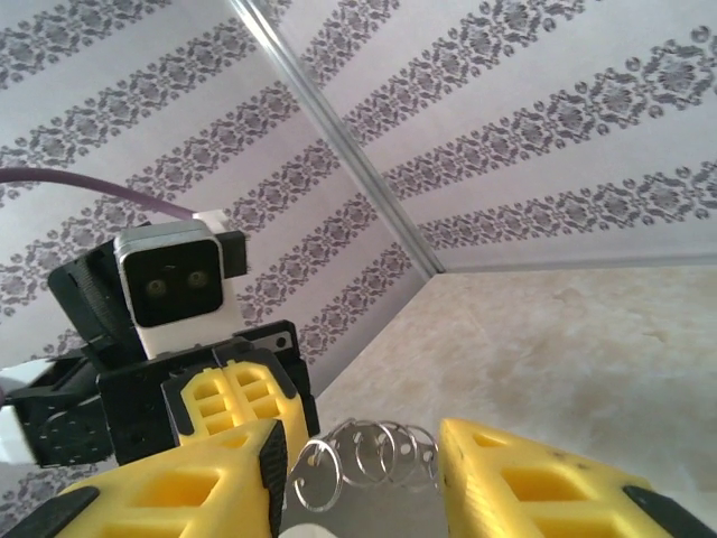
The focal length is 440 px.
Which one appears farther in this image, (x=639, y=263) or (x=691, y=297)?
(x=639, y=263)

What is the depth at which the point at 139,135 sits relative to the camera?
0.748 m

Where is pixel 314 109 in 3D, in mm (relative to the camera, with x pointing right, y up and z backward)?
(-88, 327, -874)

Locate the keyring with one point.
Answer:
(338,482)

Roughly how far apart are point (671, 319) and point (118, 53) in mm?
888

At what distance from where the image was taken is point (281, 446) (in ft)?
0.299

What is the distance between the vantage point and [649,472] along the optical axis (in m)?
0.350

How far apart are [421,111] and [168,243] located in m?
0.604

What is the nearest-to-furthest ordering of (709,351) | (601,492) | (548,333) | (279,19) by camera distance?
1. (601,492)
2. (709,351)
3. (548,333)
4. (279,19)

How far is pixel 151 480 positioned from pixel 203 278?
0.152 m

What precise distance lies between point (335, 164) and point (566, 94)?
1.599 feet

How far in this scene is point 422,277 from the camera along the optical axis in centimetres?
98.8

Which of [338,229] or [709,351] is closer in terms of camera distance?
[709,351]

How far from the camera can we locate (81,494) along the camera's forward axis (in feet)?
0.204

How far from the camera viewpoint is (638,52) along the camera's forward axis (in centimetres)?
43.8

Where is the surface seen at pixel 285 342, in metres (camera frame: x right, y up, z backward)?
(-0.042, -0.039, -0.252)

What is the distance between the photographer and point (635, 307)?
0.503 meters

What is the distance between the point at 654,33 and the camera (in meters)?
0.419
